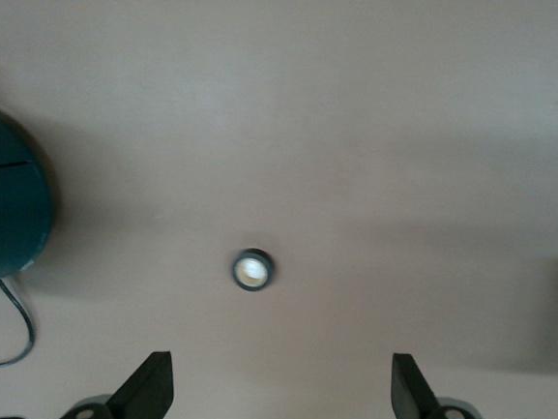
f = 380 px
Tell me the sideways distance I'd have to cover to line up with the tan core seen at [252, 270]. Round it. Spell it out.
six centimetres to the left
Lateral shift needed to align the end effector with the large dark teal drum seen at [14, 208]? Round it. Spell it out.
thirty-two centimetres to the left
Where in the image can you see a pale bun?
can't see any pale bun
